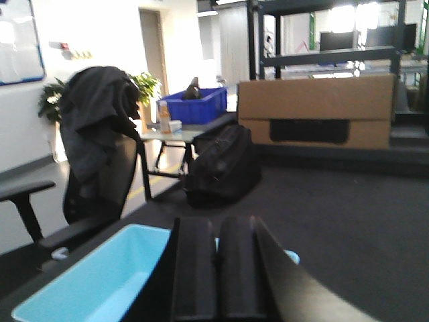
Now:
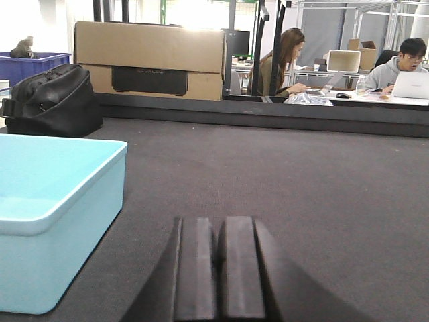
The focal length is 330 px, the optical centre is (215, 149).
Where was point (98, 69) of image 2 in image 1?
[258, 123]
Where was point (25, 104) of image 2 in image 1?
[200, 177]
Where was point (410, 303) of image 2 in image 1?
out of view
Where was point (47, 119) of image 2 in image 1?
[217, 188]
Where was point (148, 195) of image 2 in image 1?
hidden
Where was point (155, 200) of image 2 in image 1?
hidden
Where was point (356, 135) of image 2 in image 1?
out of view
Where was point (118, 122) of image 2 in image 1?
[276, 173]
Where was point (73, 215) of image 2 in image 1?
out of view
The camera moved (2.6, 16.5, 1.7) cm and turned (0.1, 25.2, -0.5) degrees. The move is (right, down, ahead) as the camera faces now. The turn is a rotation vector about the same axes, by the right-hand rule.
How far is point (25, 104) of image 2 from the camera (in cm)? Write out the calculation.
In image 1: (200, 177)
Lens distortion: small
With the camera's turn undone = (200, 177) rotated by (-0.1, -25.2, 0.5) degrees = (41, 180)
Disparity in y = 180 - 104 = 76 px
Pixels from centre = 180 - 149 = 31 px
Depth = (focal length * move down - pixels from centre * move ahead) / disparity = (330 * 16.5 - 31 * 1.7) / 76 = (5445 - 52.7) / 76 = 5392.3 / 76 = 71.0 cm
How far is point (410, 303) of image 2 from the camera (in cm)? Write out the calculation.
In image 1: out of view, so can't triangulate
Depth ~ 33.3 cm
